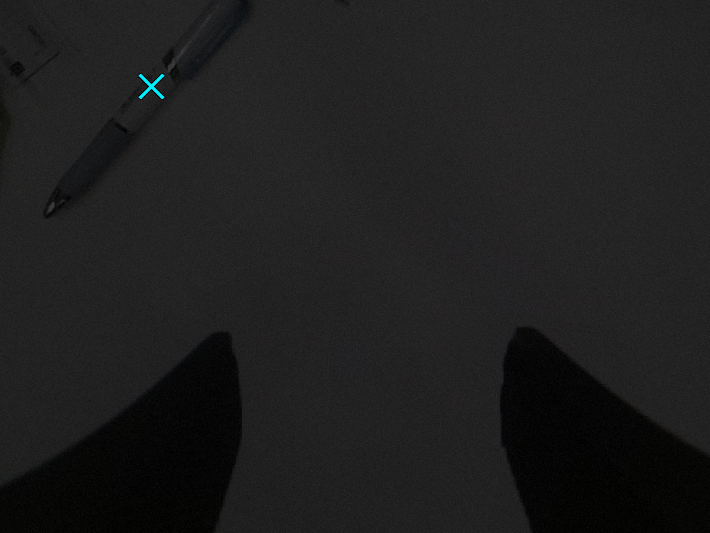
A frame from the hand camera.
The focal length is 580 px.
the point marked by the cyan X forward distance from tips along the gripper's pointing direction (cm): 16.5
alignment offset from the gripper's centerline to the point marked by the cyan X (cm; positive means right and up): [-9.3, 2.1]
